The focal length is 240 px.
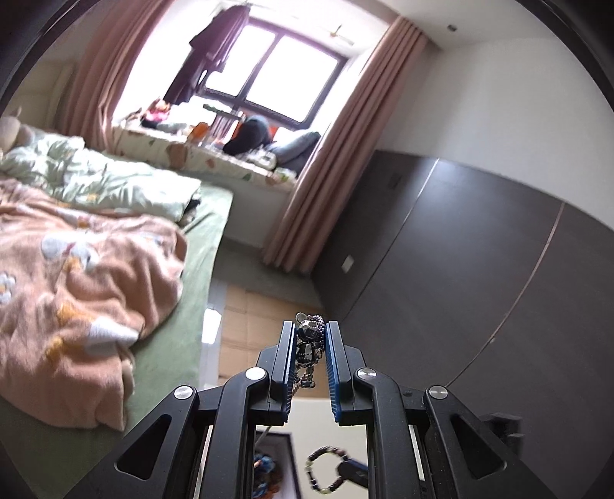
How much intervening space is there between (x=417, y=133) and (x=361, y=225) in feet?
2.40

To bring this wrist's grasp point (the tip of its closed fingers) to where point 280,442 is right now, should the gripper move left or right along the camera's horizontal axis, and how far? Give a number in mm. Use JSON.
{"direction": "left", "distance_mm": 39}

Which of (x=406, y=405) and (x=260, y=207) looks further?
(x=260, y=207)

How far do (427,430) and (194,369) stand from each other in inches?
15.67

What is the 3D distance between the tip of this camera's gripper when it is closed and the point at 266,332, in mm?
1118

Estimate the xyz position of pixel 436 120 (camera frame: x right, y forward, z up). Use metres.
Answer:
(0.765, 1.065, 0.877)

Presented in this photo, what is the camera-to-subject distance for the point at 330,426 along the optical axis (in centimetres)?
36.4

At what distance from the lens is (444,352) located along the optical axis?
0.74 m

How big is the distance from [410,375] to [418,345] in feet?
0.43

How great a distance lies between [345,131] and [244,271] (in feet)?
3.89

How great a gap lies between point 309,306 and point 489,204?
1.25 m

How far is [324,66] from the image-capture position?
1.95m

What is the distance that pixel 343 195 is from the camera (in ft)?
5.37

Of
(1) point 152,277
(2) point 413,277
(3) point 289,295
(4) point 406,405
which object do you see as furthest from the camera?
(3) point 289,295

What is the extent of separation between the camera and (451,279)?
0.82 meters

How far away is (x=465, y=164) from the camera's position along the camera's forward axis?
854 mm

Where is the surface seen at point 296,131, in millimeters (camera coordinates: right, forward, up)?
(-128, 2266, 1477)

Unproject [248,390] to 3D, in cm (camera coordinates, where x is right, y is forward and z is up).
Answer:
(-1.9, 6.8, -4.0)

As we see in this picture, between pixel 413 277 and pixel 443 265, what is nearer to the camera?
pixel 443 265

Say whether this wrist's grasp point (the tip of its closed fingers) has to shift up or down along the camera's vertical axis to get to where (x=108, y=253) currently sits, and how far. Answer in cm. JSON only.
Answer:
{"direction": "up", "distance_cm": 6.0}

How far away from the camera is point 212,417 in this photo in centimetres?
6.0

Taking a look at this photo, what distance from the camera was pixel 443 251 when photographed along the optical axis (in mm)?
890

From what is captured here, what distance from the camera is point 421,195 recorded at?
3.576ft

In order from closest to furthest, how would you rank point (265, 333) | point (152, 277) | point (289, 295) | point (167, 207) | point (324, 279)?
point (152, 277), point (167, 207), point (265, 333), point (289, 295), point (324, 279)

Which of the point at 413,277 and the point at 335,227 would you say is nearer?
the point at 413,277

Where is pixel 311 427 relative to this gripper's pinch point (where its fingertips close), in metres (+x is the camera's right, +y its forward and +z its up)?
(0.006, 0.218, -0.247)

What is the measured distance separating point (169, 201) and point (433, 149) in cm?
130.4
